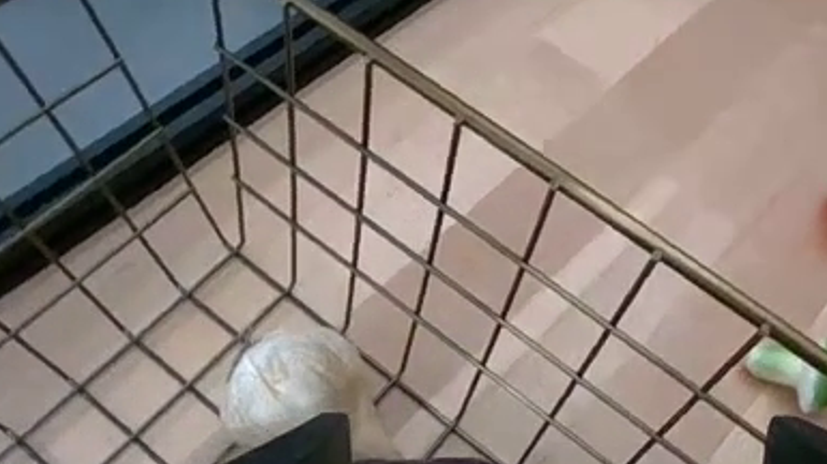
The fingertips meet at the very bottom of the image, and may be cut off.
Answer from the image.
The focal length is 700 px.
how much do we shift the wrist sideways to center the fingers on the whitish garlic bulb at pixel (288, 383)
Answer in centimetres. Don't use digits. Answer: left by eight centimetres
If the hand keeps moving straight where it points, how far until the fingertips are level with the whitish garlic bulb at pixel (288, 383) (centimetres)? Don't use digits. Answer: ten centimetres
